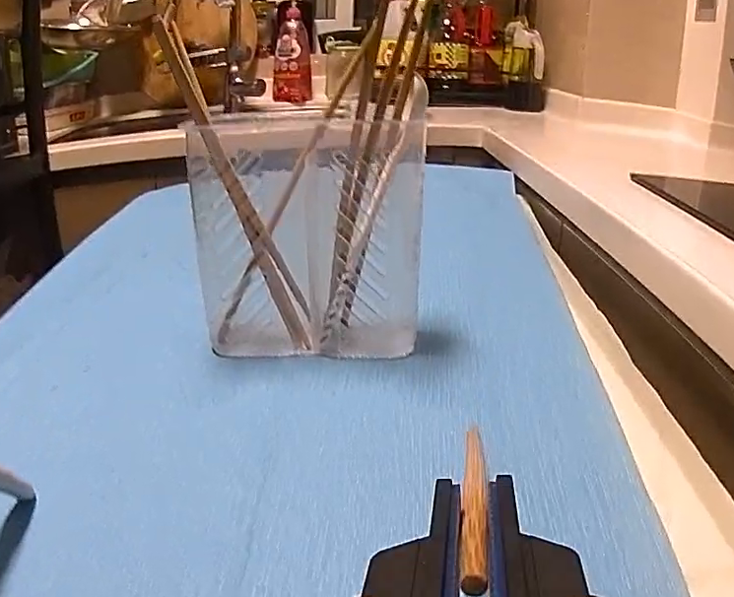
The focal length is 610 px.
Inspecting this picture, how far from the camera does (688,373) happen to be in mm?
387

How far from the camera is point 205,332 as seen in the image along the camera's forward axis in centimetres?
43.4

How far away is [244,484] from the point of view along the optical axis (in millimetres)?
281

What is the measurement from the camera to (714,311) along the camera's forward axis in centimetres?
34.5

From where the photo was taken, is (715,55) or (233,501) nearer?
(233,501)

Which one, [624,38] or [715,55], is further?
[624,38]

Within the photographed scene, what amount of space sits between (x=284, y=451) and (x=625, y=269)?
37.3cm

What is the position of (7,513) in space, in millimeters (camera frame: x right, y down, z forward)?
(-188, 101, 255)

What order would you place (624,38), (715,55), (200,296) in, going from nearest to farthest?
(200,296)
(715,55)
(624,38)

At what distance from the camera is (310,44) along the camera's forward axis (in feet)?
4.738

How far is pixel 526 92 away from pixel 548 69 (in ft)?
0.244

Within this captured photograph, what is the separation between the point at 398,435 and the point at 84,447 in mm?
177

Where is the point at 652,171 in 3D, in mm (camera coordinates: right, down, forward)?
(367, -173, 719)

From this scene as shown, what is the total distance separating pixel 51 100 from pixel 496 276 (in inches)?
49.86

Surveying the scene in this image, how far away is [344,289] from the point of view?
0.383 meters

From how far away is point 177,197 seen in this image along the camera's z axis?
0.786 metres

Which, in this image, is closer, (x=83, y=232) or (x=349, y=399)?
(x=349, y=399)

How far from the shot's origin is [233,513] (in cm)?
26.1

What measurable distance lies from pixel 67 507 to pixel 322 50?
1.441 m

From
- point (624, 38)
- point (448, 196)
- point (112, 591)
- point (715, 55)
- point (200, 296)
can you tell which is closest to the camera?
point (112, 591)

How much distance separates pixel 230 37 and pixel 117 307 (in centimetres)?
104.3

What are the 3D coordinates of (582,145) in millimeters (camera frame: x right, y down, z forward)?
(328, -245, 882)

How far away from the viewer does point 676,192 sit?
0.580 m
